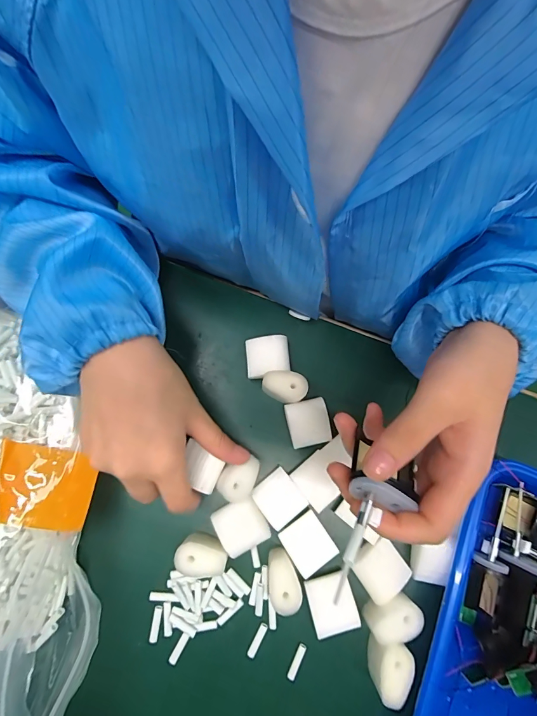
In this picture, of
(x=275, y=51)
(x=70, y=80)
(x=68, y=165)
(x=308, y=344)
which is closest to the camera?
(x=275, y=51)

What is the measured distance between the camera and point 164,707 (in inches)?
10.28

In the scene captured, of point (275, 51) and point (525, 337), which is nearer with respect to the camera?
point (275, 51)

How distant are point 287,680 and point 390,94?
0.367 meters

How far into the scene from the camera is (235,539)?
0.271m

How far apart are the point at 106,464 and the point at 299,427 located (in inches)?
5.74

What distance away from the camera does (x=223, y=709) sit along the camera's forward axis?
26.3 centimetres

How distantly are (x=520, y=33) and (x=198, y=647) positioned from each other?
38.2 cm

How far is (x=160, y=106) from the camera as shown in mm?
173

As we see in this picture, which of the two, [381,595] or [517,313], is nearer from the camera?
[517,313]

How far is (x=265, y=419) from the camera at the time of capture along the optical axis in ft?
1.026

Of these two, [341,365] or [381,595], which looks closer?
[381,595]

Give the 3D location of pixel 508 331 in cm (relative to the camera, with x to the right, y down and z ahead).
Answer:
(13.2, -1.5, 20.1)

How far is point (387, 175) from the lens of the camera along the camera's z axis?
0.169 metres

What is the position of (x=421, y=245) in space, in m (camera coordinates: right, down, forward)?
(0.088, -0.065, 0.211)

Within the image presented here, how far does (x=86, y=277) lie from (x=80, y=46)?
0.111 metres

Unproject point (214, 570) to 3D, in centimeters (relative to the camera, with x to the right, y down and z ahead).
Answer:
(-3.8, 15.1, 26.0)

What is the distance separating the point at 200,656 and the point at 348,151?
1.129ft

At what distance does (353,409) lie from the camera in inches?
12.62

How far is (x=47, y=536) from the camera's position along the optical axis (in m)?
0.281

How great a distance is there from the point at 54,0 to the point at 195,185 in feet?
0.300

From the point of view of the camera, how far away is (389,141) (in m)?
0.163

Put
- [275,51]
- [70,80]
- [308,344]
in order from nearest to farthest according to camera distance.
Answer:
[275,51] → [70,80] → [308,344]
